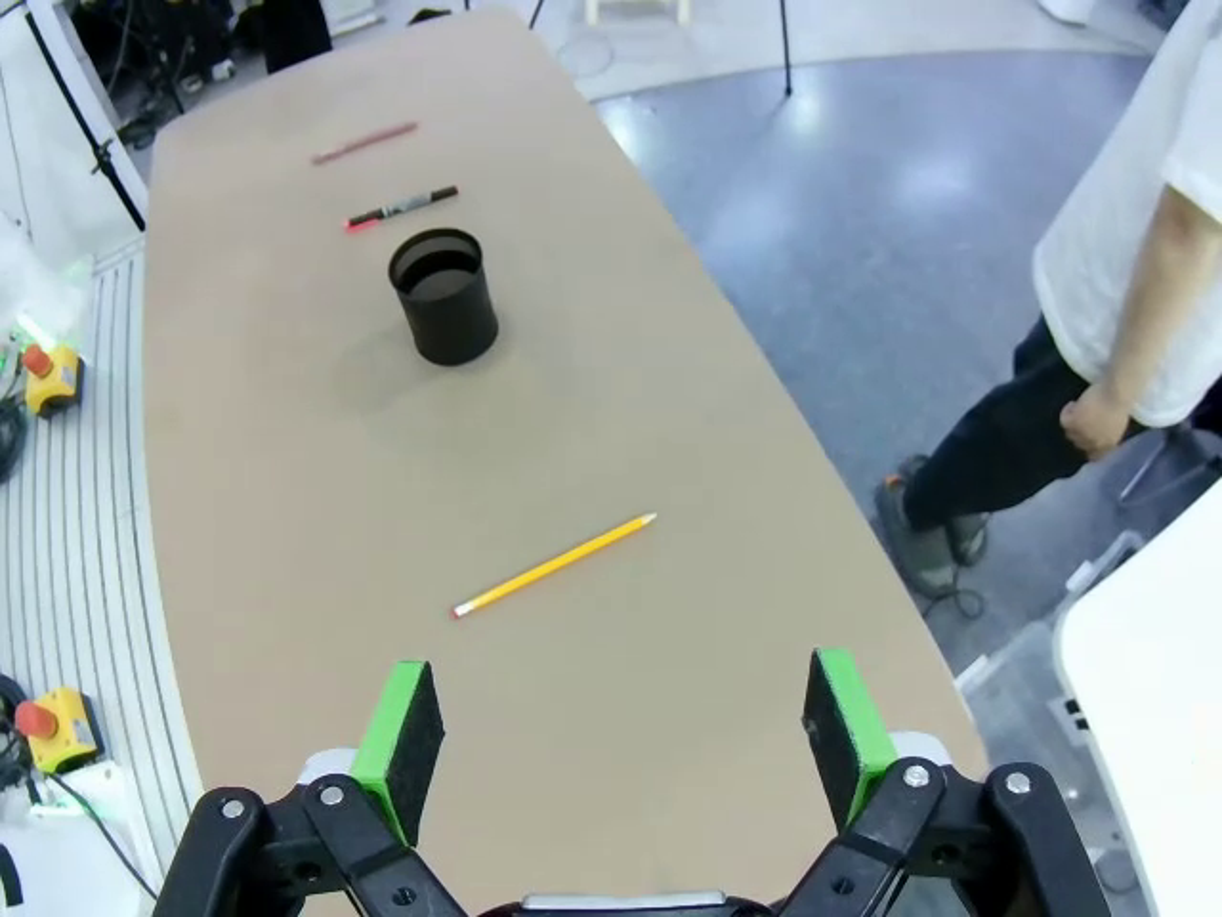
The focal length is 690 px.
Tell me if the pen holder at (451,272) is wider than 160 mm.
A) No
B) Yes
A

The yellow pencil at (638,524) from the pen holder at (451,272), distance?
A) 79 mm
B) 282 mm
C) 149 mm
B

